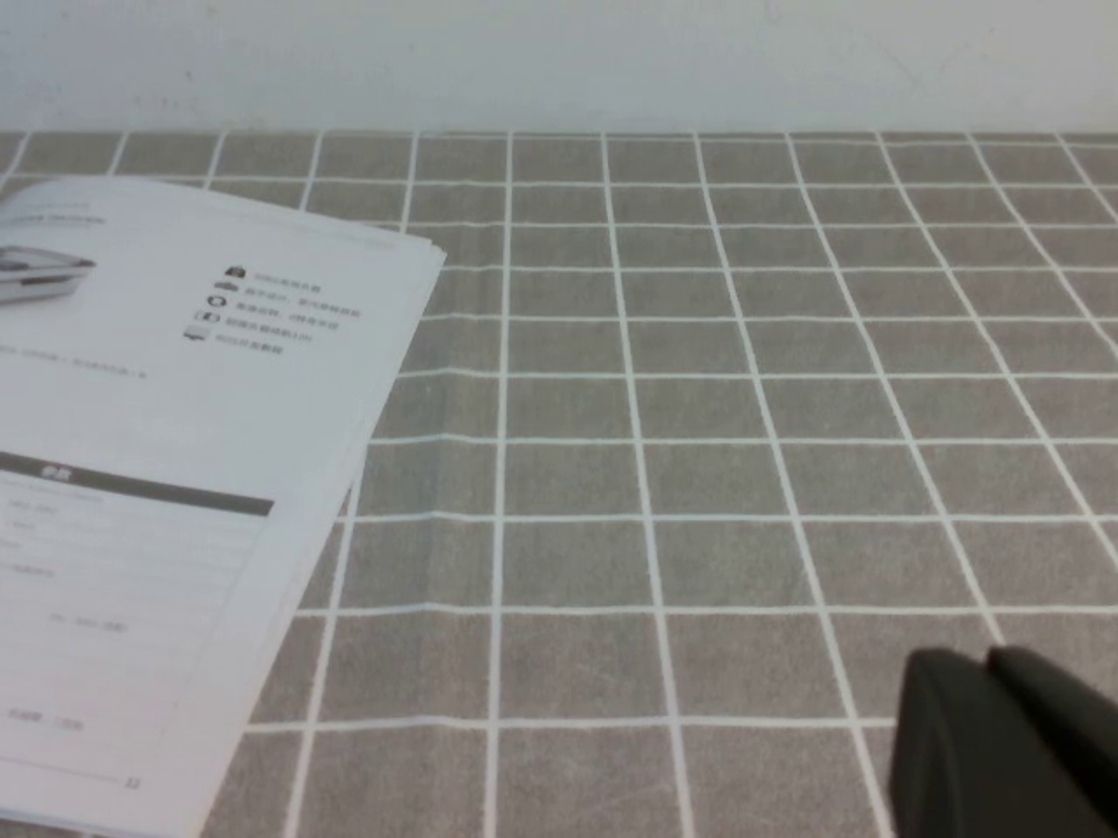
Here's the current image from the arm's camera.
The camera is 0.245 m above the table.
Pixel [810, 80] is 0.028 m above the table.
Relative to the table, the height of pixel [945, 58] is 0.041 m.
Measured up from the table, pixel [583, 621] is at 0.000 m.
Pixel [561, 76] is 0.028 m above the table.
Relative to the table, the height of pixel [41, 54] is 0.031 m.
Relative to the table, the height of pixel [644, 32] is 0.051 m.
